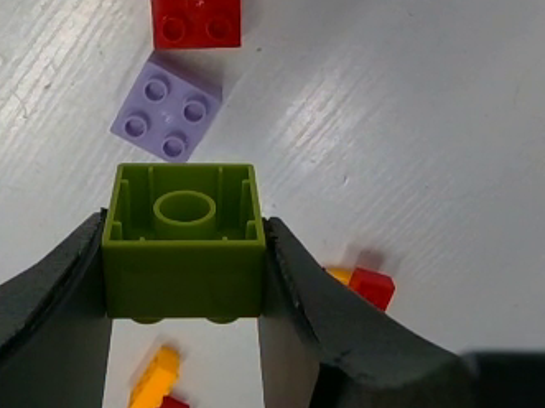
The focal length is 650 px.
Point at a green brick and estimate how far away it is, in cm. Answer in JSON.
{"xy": [185, 245], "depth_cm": 12.5}
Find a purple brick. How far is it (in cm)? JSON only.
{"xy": [170, 109], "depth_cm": 23.8}
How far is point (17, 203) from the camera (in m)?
0.273
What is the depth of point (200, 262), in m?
0.126
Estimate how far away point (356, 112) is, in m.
0.256
